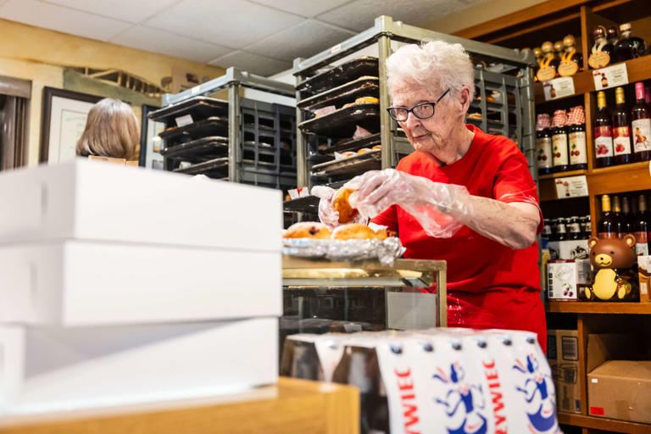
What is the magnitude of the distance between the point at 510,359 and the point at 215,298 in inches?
22.5

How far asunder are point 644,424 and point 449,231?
1720 millimetres

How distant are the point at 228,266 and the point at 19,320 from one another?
0.87 feet

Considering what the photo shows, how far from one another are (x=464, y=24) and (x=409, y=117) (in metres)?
2.50

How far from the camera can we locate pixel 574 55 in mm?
3537

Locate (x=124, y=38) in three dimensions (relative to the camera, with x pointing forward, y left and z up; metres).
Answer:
(4.77, 1.50, 1.33)

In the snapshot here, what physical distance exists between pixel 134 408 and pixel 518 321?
1.30 metres

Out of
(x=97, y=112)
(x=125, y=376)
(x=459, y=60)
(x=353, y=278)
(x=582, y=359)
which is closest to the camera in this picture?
(x=125, y=376)

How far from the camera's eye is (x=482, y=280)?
181 centimetres

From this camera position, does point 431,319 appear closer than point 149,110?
Yes

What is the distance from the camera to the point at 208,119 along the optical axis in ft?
12.9

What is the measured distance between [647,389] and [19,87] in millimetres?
4261

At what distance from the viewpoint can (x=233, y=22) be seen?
14.4 ft

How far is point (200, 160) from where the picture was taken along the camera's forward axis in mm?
4379

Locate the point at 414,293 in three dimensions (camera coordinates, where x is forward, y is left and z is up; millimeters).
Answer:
(1534, -212, -184)

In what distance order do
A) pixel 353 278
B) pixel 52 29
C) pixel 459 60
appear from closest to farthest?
pixel 353 278 → pixel 459 60 → pixel 52 29

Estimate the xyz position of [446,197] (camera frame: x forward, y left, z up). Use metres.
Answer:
(1.49, -0.28, 0.04)

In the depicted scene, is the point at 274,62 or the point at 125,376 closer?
the point at 125,376

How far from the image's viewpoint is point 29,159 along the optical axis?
15.0 feet

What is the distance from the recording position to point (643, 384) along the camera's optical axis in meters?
2.70

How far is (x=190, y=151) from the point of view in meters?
4.14

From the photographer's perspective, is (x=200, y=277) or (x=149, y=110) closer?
(x=200, y=277)

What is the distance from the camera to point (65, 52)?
4684 mm
